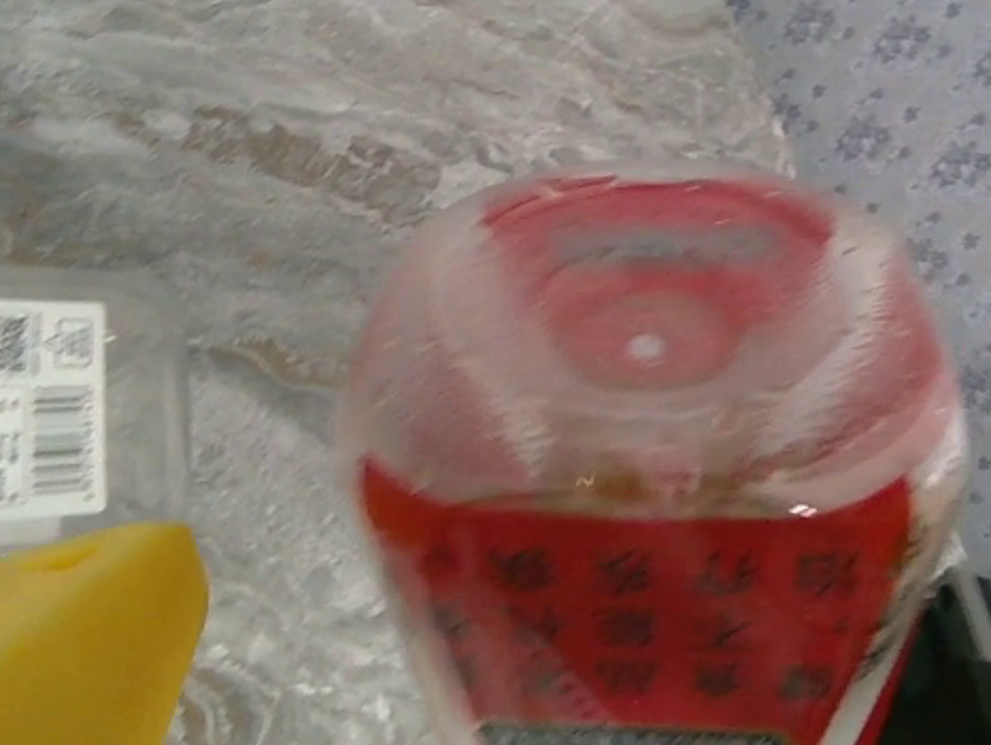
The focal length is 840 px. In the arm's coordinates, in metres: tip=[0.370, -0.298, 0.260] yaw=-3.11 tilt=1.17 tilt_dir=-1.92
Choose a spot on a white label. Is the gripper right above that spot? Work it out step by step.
White label: at (3, 405)
Going straight down, the gripper lands at: (69, 705)
Offset right in the picture ≈ -0.049 m
Offset up in the picture ≈ 0.065 m
Picture right, in the arm's axes = (cos(yaw), sin(yaw)) = (cos(-3.11), sin(-3.11)) = (-1.000, -0.032)
Picture up, in the arm's axes = (-sin(yaw), cos(yaw)) = (0.032, -1.000)
Move = offset right × picture right + offset up × picture up = -0.049 × (-1.000, -0.032) + 0.065 × (0.032, -1.000) = (0.051, -0.063) m
Goal = tip + move = (0.370, -0.298) + (0.051, -0.063) = (0.421, -0.361) m
Length of the move = √(0.051² + (-0.063)²) = 0.081 m
Lined up (within 0.02 m)? 0.081 ≥ 0.02, so no
